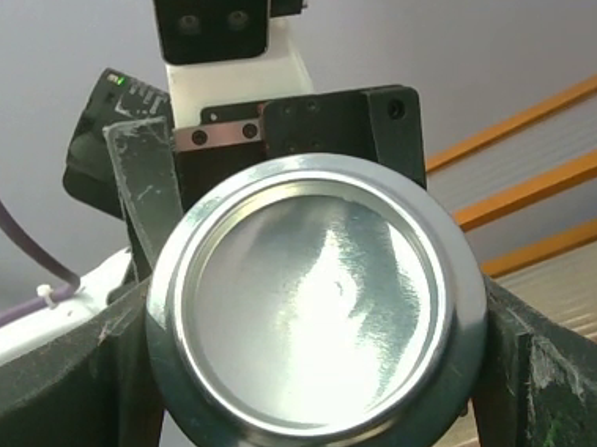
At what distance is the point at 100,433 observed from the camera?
0.100 metres

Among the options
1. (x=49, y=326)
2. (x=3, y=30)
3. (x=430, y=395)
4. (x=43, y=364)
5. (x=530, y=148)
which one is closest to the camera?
(x=43, y=364)

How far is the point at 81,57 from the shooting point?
652mm

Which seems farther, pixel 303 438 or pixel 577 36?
pixel 577 36

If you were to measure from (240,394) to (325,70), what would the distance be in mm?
589

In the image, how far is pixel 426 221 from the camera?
12.0 cm

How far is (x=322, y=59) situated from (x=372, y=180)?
56.4cm

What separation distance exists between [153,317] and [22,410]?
0.045 meters

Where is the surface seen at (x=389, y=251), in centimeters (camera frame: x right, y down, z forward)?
(1.8, 0.5, 12.0)

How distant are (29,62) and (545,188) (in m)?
0.531

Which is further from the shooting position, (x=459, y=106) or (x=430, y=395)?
(x=459, y=106)

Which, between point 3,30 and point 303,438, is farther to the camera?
point 3,30

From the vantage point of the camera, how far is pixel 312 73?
0.669 metres

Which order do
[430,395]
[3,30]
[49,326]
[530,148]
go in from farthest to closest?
[3,30]
[530,148]
[49,326]
[430,395]

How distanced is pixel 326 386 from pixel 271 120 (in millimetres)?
145

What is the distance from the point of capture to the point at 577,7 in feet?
2.125

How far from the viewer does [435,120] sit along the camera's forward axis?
27.73 inches

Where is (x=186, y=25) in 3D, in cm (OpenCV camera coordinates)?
(-4.1, -7.3, 22.9)

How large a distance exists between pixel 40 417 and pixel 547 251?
0.534 m

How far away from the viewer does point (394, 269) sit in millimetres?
119

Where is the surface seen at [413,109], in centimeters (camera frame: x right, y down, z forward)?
(4.5, -4.5, 24.0)

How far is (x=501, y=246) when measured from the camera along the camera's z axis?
2.216 ft

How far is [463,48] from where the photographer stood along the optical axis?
664 mm
